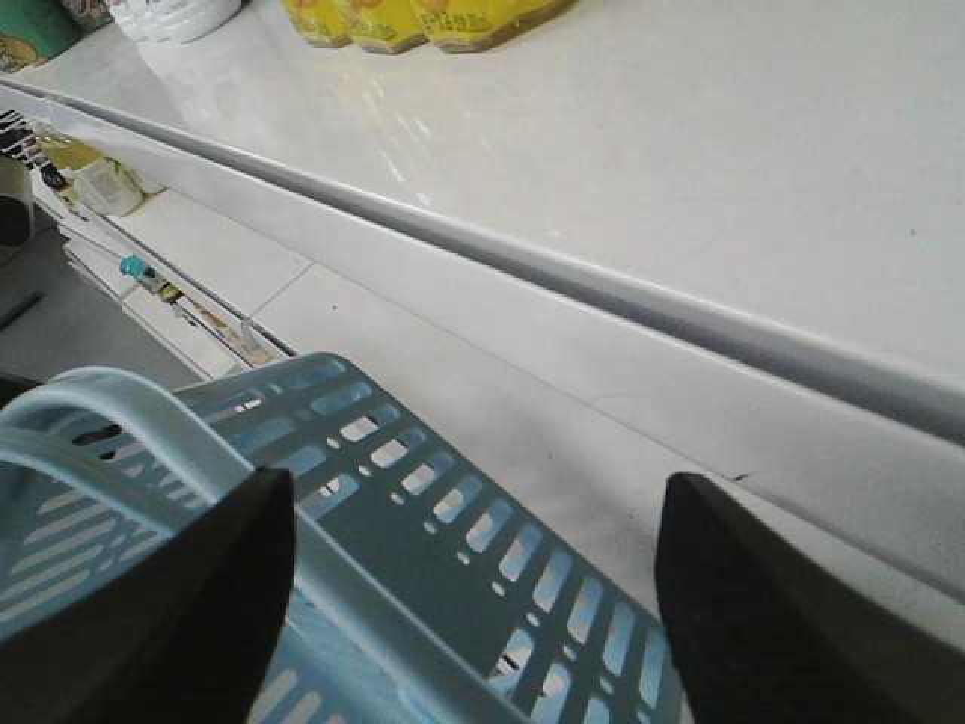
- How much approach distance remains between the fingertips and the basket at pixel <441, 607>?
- Around 8.8 cm.
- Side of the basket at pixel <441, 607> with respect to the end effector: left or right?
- Left.
